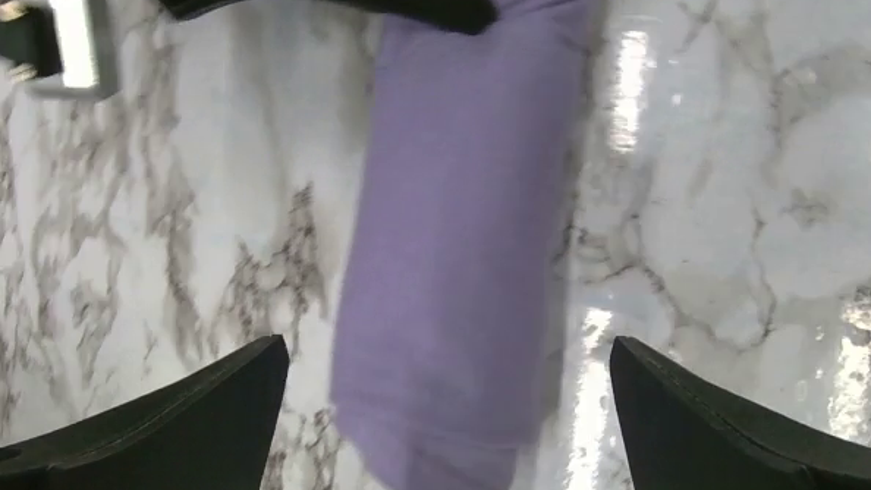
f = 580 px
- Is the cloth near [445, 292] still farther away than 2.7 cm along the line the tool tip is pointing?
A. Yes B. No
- A
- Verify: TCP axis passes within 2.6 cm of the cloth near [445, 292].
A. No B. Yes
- A
